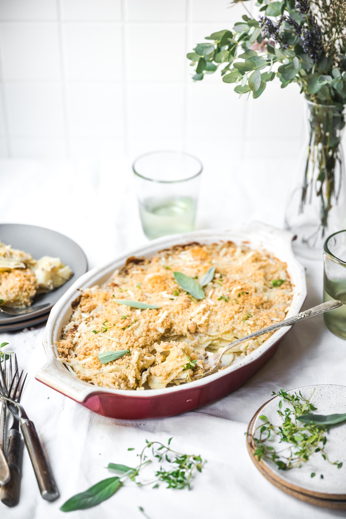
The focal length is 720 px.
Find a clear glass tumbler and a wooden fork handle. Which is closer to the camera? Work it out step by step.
Clear glass tumbler: at (167, 191), depth: about 95.6 cm
Wooden fork handle: at (39, 462), depth: about 64.4 cm
Depths: 64.4 < 95.6
Closer to the camera: wooden fork handle
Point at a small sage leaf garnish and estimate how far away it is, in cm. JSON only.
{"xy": [92, 495], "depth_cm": 62.8}
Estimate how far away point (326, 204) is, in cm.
88.8
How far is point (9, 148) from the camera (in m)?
1.21
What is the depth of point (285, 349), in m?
0.79
